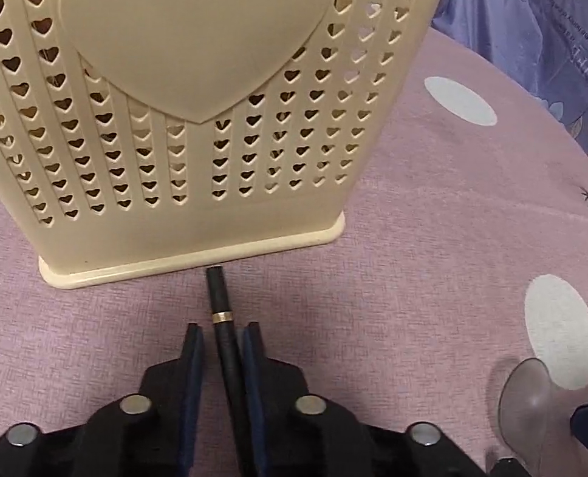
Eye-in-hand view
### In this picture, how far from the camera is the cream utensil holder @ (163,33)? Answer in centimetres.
~6.5 cm.

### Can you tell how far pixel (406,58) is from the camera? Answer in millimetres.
~95 mm.

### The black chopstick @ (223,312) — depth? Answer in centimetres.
~12.8 cm.

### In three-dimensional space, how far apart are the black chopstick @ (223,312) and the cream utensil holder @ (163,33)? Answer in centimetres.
~9.3 cm.

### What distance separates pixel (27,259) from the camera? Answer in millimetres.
~127 mm.

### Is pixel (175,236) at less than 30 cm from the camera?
Yes.

